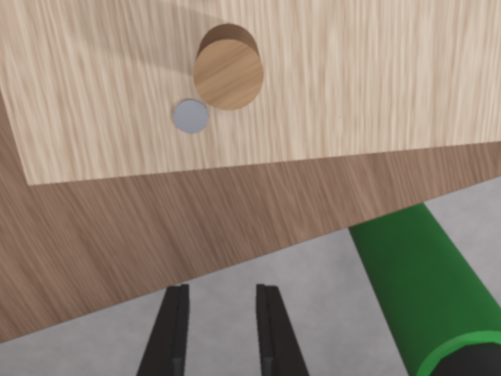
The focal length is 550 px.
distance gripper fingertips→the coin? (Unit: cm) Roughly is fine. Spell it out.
Twenty-two centimetres.

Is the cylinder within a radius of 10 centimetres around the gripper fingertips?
No.

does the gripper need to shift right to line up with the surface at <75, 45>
No.

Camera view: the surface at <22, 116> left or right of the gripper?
Left.

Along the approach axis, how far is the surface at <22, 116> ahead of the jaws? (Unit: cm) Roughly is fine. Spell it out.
Twenty-two centimetres.

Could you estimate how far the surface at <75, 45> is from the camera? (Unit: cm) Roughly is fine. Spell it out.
Thirty-two centimetres.

